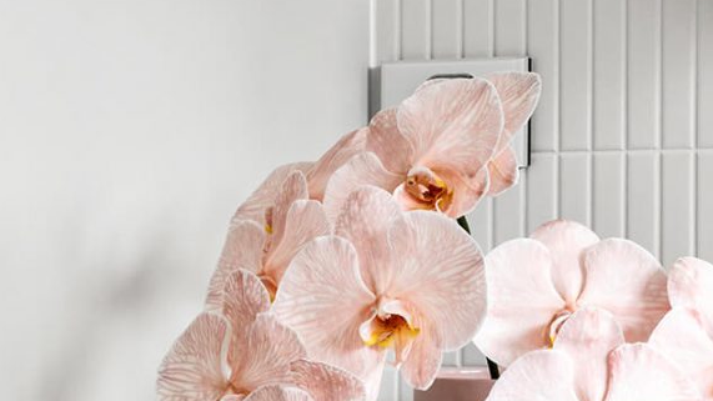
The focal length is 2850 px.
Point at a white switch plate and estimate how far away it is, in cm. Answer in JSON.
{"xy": [445, 70], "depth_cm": 186.5}
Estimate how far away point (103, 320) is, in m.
1.63
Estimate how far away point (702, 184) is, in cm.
178.7
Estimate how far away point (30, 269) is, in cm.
157.7
